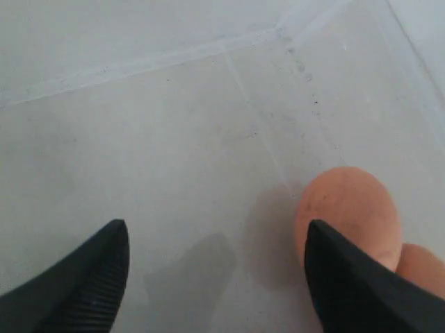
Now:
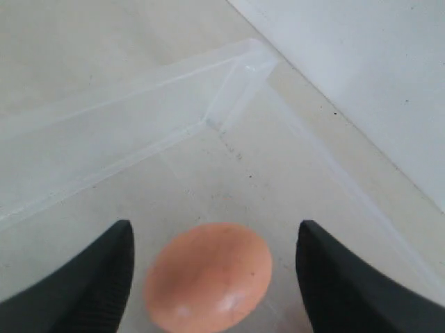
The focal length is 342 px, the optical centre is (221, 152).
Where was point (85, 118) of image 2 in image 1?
out of view
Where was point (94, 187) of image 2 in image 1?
[153, 74]
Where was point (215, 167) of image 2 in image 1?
[280, 84]
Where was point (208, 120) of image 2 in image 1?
[281, 29]
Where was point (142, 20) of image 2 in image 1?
out of view
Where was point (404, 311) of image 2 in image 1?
on the gripper
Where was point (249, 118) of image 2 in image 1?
[324, 38]
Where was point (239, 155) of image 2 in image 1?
[307, 76]
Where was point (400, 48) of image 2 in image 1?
out of view
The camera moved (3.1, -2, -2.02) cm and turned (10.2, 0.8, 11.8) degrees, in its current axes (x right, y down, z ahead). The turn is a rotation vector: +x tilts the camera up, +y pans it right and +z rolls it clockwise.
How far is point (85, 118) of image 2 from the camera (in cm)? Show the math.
Same point in image 1: out of view, so can't triangulate
Estimated depth: about 19.0 cm
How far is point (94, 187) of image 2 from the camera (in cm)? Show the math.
Same point in image 1: (153, 74)
Lens distortion: small
Without the rotation = (153, 74) rotated by (-10.2, -0.8, -11.8) degrees = (141, 151)
Parallax in x = 141 - 94 = 47 px
Pixels from centre = 141 - 221 = -80 px
Depth = (focal length * move right - pixels from centre * move ahead) / parallax = (342 * 3.1 - (-80) * (-2.02)) / 47 = (1060.2 - 161.6) / 47 = 898.6 / 47 = 19.1 cm
